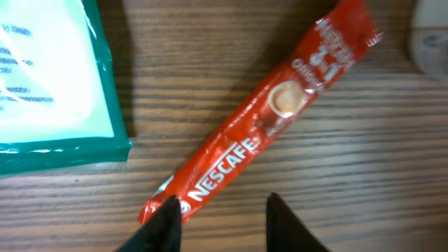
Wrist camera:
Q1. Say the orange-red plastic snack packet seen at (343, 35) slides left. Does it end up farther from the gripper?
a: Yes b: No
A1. b: No

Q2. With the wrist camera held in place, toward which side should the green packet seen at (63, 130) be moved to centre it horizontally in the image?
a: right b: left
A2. a: right

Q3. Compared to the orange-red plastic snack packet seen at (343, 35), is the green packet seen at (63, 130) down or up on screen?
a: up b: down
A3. b: down

